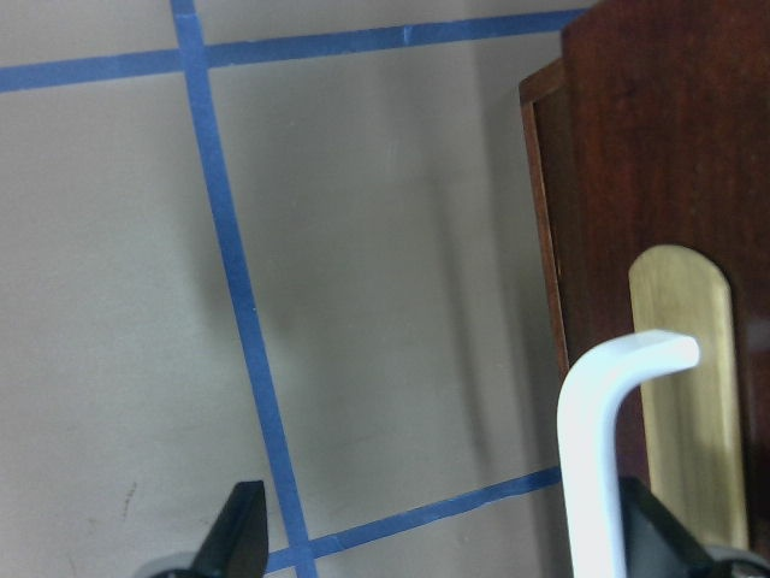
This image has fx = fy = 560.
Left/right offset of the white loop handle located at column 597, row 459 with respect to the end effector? 1.5 inches right
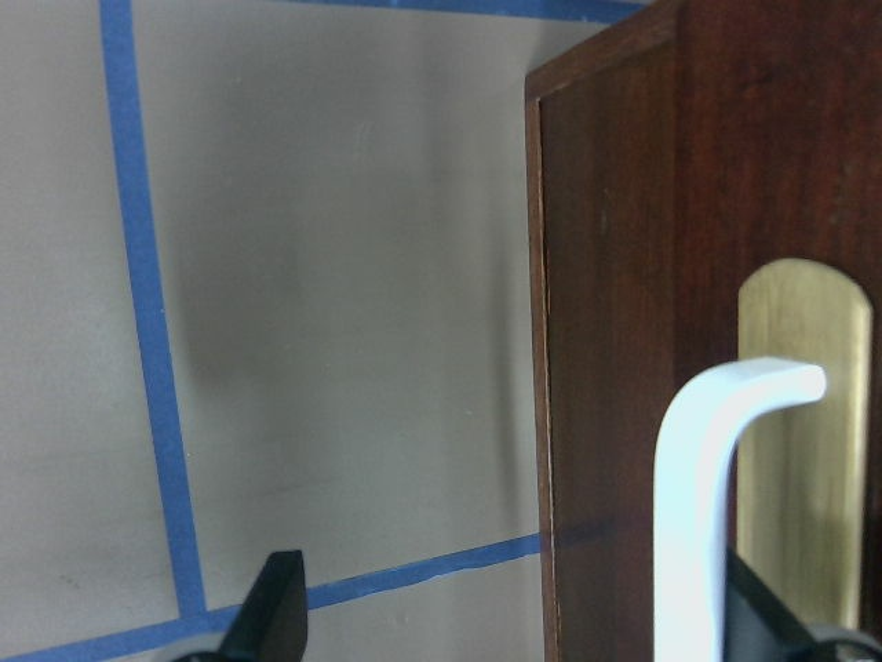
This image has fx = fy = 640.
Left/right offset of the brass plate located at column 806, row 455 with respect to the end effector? 2.6 inches right
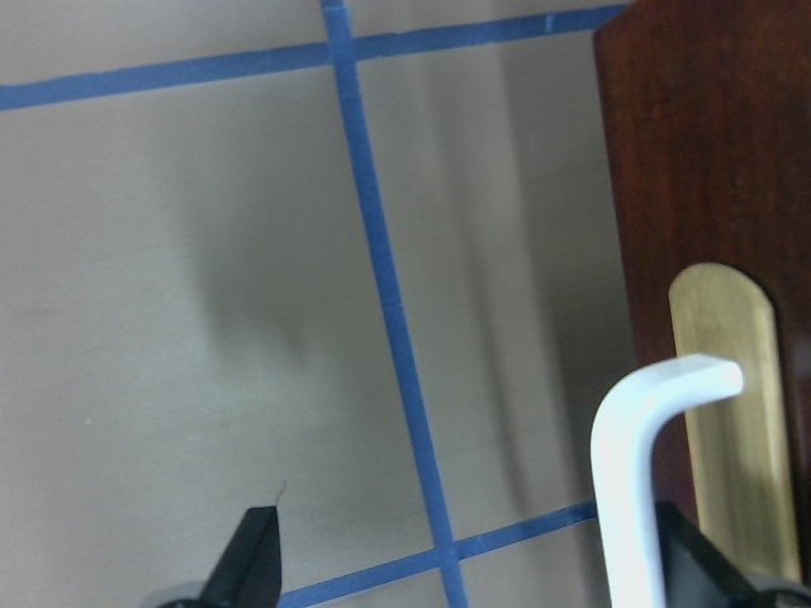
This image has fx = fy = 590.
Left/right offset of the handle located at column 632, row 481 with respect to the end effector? 1.6 inches right
